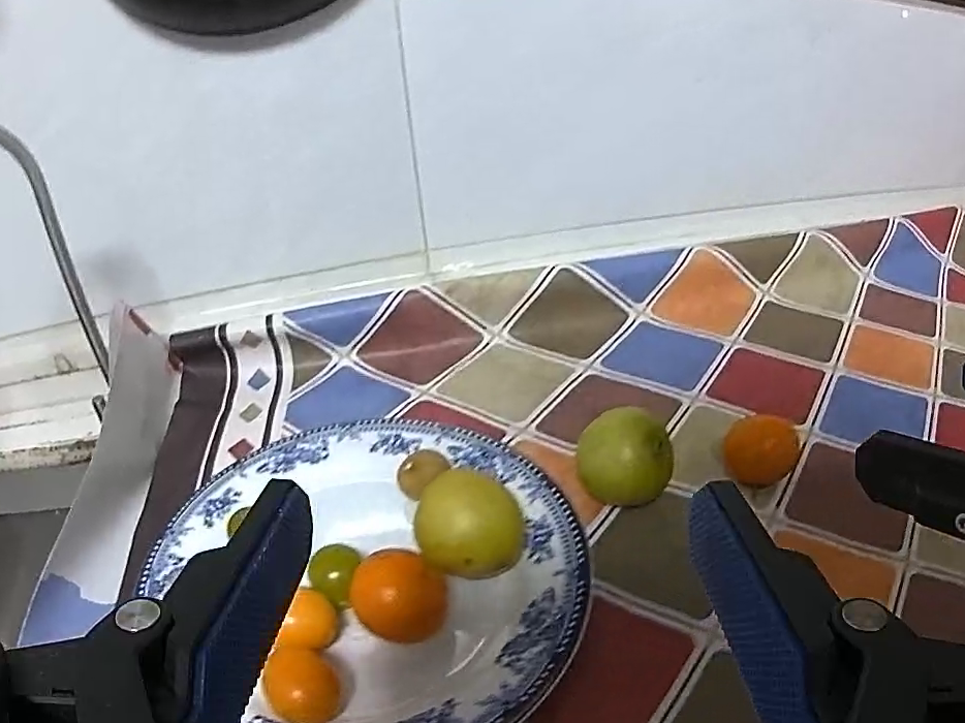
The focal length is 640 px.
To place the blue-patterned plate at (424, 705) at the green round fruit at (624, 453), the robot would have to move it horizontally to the right in the image.
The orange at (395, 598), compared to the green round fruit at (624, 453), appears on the left side in the image.
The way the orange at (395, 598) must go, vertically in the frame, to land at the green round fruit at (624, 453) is up.
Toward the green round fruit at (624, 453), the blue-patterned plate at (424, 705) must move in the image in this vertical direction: up.
